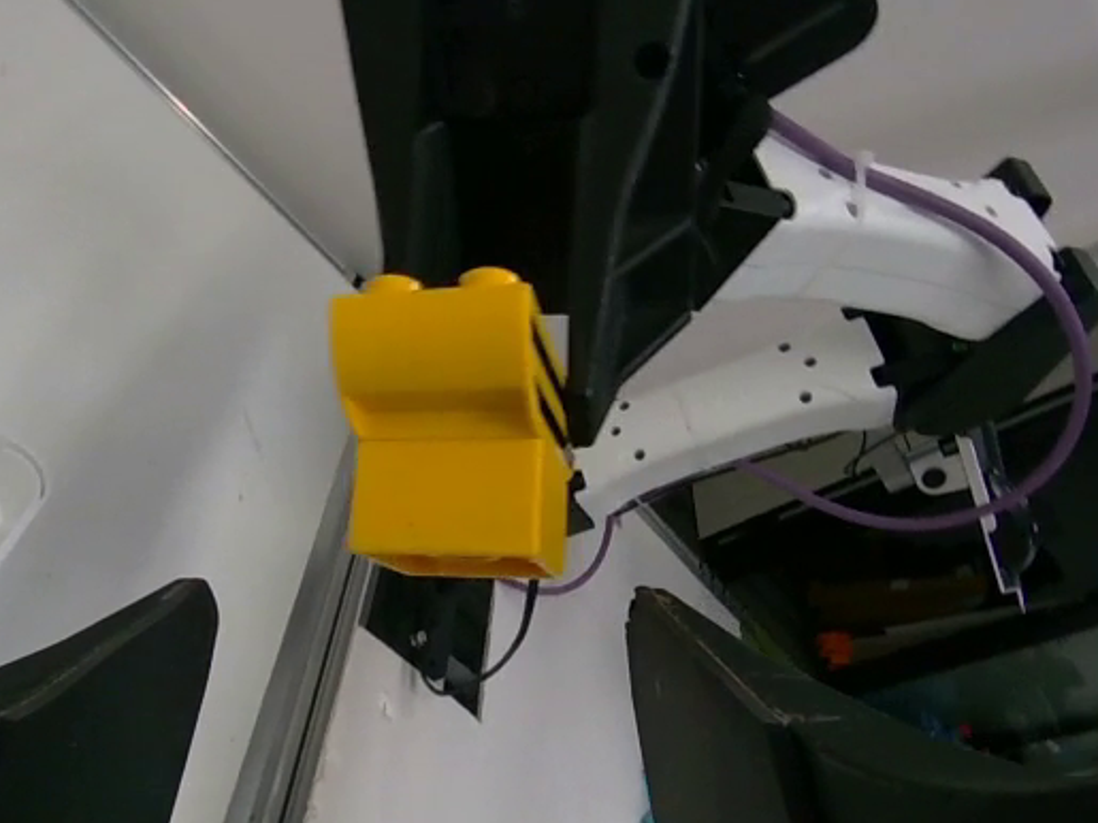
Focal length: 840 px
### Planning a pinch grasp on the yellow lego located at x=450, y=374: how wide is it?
3.7 cm

